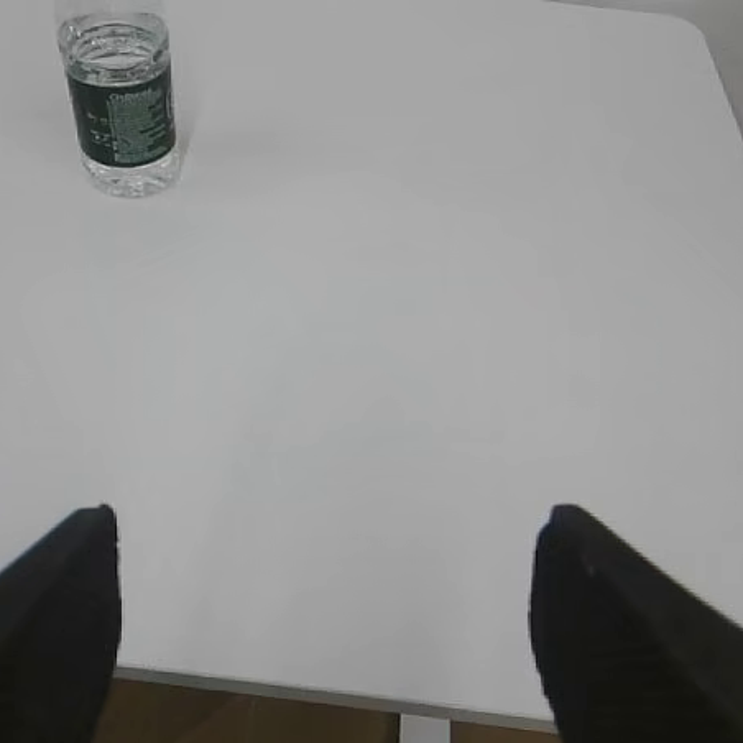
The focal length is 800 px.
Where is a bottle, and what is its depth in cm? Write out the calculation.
Pixel: (114, 41)
Edge pixels: (71, 101), (171, 91)
Size in the image = √((171 - 71)² + (101 - 91)²) = 100 px
True size ≈ 5.6 cm
Distance = focal length × true size / size in the image = 800 × 5.6 / 100 = 44.8 cm
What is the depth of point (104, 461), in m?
0.383
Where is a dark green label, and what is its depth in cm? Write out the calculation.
Pixel: (124, 124)
Edge pixels: (77, 124), (172, 114)
Size in the image = √((172 - 77)² + (124 - 114)²) = 96 px
True size ≈ 5.4 cm
Distance = focal length × true size / size in the image = 800 × 5.4 / 96 = 45.0 cm
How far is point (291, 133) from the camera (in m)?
0.557
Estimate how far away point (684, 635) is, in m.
0.081
